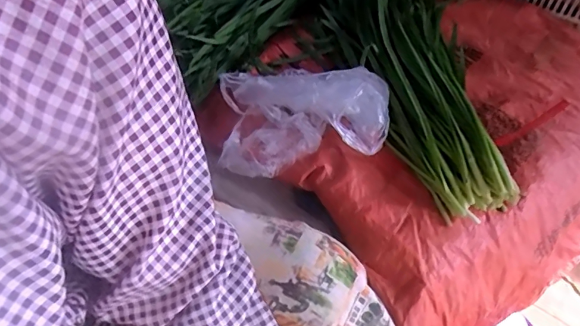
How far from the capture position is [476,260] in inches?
19.57

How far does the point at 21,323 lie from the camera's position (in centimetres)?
23.1

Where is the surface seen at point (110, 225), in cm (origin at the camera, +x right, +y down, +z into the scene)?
(-11.7, 4.1, 28.2)

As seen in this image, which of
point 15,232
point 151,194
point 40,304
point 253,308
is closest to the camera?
point 15,232

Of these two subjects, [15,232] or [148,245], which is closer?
[15,232]

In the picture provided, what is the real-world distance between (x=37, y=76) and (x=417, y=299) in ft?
1.369

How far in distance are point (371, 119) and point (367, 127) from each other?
0.010 meters

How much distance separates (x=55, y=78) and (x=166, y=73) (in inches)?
3.30

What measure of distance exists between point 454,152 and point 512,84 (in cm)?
23.2

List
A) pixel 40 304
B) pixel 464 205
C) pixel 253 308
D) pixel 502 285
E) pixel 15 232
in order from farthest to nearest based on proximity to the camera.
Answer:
pixel 502 285 > pixel 464 205 > pixel 253 308 > pixel 40 304 > pixel 15 232

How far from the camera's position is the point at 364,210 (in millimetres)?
501

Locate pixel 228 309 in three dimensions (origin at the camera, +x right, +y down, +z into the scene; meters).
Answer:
(-0.051, 0.123, 0.362)

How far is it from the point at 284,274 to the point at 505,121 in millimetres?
404

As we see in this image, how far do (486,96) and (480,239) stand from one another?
24.5 centimetres

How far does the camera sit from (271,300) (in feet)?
1.275

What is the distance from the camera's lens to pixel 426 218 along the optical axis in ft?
1.620

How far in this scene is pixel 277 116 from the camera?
21.51 inches

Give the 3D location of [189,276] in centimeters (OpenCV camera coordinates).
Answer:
(-8.0, 9.1, 34.6)

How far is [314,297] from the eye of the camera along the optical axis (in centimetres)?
38.3

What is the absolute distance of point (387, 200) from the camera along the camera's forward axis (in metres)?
0.503

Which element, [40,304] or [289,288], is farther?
[289,288]

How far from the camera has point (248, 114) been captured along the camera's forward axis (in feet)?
1.924
